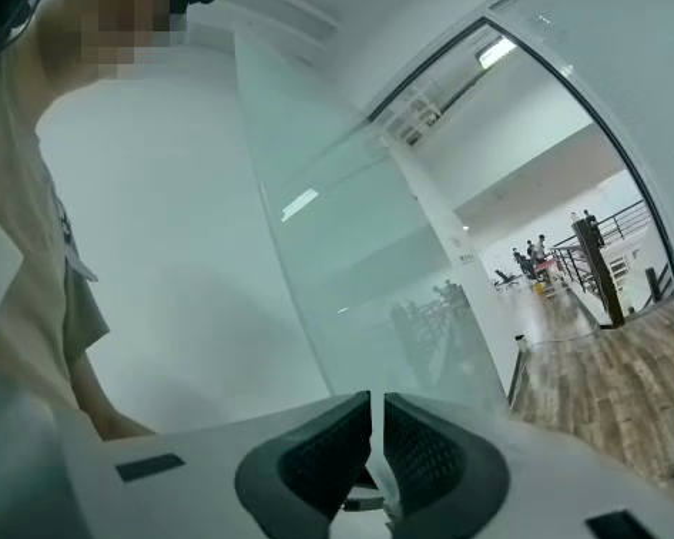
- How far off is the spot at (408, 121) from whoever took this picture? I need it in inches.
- Approx. 89 in.
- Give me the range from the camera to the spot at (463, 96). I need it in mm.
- Approx. 2011 mm.
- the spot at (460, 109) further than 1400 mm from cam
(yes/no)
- Yes.
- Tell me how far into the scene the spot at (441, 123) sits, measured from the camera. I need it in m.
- Approx. 2.34 m.
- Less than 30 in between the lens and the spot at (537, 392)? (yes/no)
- No.
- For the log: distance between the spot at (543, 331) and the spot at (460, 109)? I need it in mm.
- Approx. 3310 mm.
